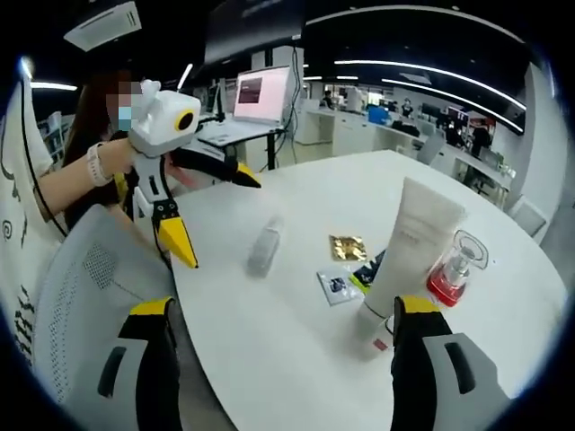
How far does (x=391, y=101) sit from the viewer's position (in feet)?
12.803

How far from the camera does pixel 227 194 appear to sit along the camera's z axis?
1.635ft

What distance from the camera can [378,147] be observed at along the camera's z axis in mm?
2266

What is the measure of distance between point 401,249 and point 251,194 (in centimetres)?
40.8

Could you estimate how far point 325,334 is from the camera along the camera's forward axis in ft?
0.665

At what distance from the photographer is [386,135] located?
7.139 ft

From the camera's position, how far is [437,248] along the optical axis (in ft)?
0.385

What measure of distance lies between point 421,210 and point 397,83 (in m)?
5.733

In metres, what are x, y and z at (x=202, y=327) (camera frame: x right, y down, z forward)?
(-0.108, 0.147, 0.204)

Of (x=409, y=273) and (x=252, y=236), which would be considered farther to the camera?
(x=252, y=236)

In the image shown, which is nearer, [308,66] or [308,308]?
[308,308]

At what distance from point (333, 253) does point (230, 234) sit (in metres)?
0.199

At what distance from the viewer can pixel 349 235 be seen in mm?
361

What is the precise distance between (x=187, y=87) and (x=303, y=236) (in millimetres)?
5274

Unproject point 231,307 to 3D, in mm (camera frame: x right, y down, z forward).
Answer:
(-73, 126, 235)

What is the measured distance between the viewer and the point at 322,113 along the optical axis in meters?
2.935

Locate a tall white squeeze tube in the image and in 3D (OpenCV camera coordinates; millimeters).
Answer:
(407, 253), at (110, 33, 142)

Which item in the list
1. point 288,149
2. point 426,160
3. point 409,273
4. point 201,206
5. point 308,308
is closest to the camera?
point 409,273
